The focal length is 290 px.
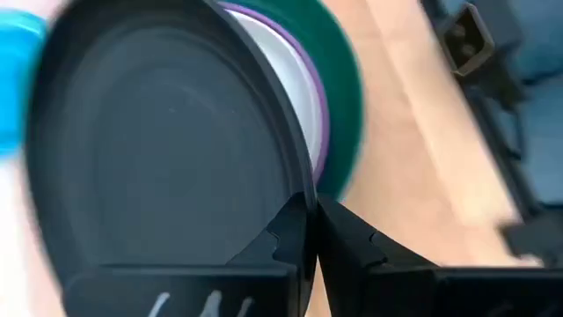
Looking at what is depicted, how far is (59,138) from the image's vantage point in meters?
0.167

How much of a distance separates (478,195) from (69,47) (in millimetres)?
290

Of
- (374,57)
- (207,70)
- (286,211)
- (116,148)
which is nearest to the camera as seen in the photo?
(286,211)

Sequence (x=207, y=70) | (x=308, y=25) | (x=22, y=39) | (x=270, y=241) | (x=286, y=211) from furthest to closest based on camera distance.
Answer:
(x=22, y=39), (x=308, y=25), (x=207, y=70), (x=286, y=211), (x=270, y=241)

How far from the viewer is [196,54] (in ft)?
0.419

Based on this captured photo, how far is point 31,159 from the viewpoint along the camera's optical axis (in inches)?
6.55

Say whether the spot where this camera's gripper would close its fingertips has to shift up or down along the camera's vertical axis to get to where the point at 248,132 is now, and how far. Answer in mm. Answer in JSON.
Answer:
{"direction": "up", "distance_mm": 32}

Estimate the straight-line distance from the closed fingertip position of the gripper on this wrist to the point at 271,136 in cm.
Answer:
3.4

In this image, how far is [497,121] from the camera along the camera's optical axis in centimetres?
22.2

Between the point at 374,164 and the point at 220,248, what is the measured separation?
0.149 meters

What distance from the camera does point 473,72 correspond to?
0.673 ft

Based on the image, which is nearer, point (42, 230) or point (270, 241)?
point (270, 241)

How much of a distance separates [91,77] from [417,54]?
246 millimetres

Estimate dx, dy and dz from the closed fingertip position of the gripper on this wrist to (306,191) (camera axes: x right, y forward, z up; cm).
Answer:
(-0.2, -1.3, 0.9)

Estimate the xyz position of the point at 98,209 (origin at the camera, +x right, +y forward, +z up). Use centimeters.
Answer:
(-10.7, 16.3, -2.7)

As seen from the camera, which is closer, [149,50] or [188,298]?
[188,298]

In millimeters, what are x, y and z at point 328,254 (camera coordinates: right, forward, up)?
(13, 85, -28)

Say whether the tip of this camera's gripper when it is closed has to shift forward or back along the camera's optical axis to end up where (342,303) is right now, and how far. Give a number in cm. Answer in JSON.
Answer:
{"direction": "back", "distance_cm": 3.6}

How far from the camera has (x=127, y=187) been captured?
15.2 centimetres

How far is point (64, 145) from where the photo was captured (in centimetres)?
16.7

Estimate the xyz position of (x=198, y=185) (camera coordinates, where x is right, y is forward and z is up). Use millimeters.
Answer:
(-41, 135, -11)

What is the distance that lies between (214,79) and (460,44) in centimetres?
18.1

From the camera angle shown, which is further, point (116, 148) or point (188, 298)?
point (116, 148)

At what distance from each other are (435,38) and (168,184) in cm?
25.0

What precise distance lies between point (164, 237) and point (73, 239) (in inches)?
2.62

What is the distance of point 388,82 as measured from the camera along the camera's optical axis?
0.805ft

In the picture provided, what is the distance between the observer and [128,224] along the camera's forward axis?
0.504 ft
